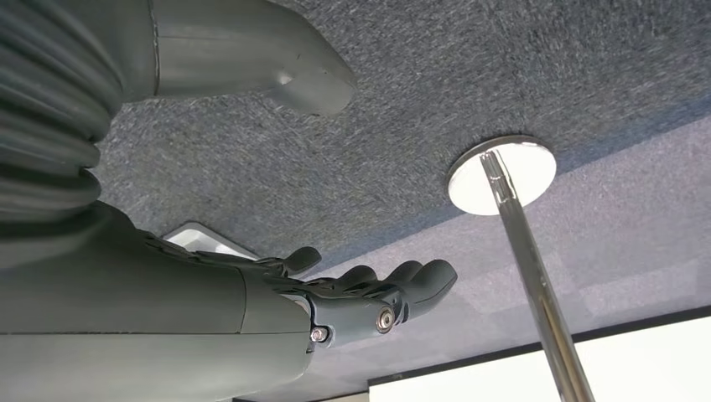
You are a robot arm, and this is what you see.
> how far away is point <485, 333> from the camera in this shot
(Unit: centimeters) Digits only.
200.5
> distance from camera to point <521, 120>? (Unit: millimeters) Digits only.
887
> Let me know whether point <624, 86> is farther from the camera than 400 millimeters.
Yes
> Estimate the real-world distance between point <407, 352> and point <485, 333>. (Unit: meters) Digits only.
0.472
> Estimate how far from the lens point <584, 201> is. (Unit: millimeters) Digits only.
1151
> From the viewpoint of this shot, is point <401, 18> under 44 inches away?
Yes
